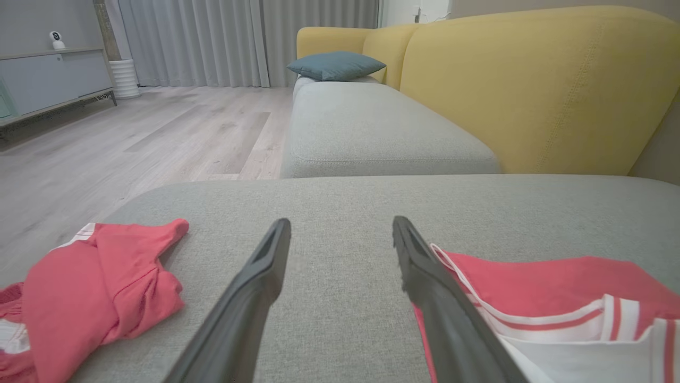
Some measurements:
The spot at (95, 188) sits deeper in the scene than the spot at (306, 143), by 43.7 cm.
For the spot at (215, 25) versus the spot at (391, 119), closer to the camera is the spot at (391, 119).
The camera is separated from the spot at (614, 71) by 49.2 cm.
The spot at (572, 214) lies at a distance from the spot at (165, 50) of about 419.2 cm.
The spot at (572, 214) has a depth from the camera of 33.9 cm.
